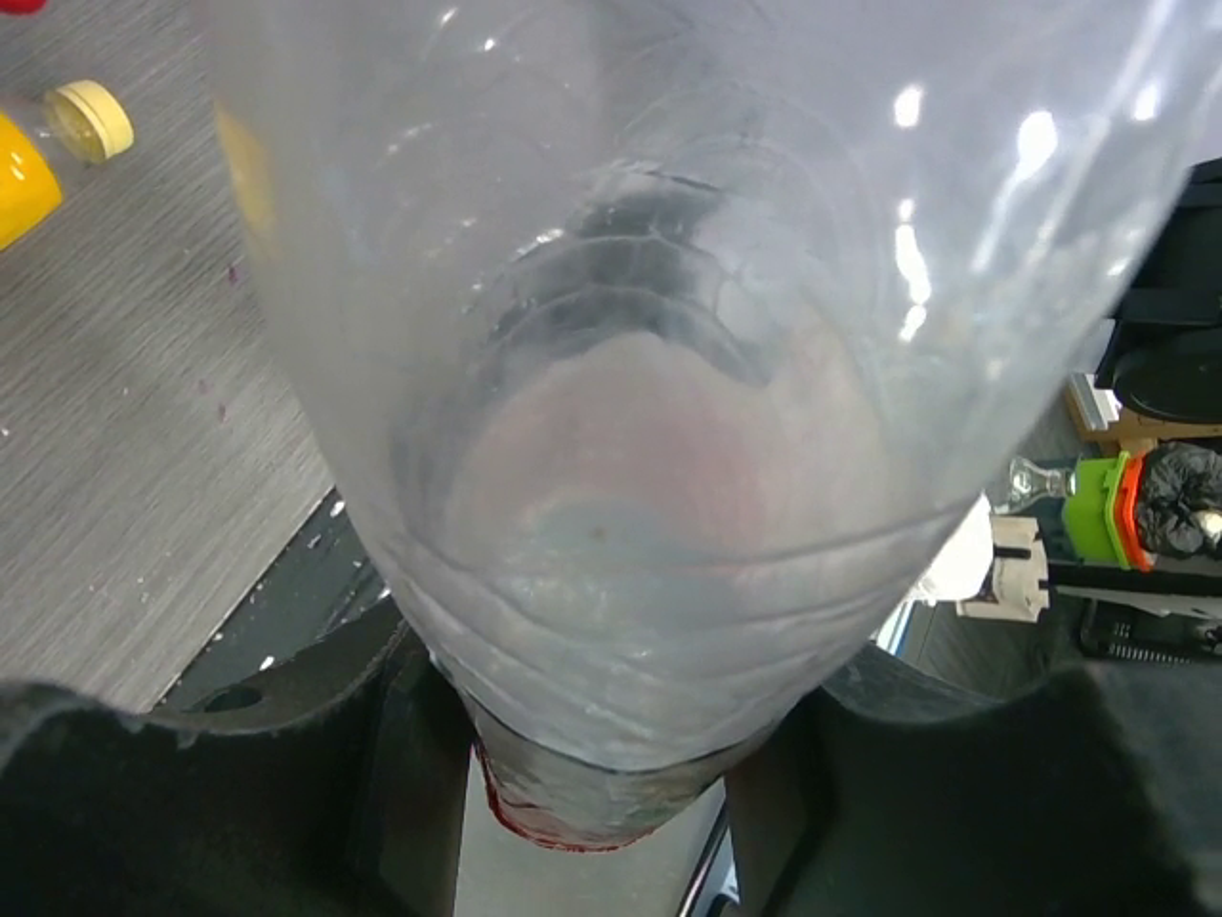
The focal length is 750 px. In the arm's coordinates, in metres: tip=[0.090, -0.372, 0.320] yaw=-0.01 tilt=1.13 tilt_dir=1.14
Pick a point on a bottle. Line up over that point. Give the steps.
Bottle: at (62, 134)
Where the gripper would land: (207, 541)
Gap right in the picture ≈ -0.072 m
Gap up in the picture ≈ 0.182 m
Picture right, in the arm's axes = (cos(yaw), sin(yaw)) = (cos(-0.01), sin(-0.01)) = (1.000, -0.010)
Picture up, in the arm's axes = (-sin(yaw), cos(yaw)) = (0.010, 1.000)
Move = gap right × picture right + gap up × picture up = -0.072 × (1.000, -0.010) + 0.182 × (0.010, 1.000) = (-0.070, 0.183) m
Goal = tip + move = (0.090, -0.372) + (-0.070, 0.183) = (0.020, -0.189) m
Distance to move = √((-0.070)² + 0.183²) = 0.196 m
Lined up already (within 0.02 m)? 0.196 ≥ 0.02, so no
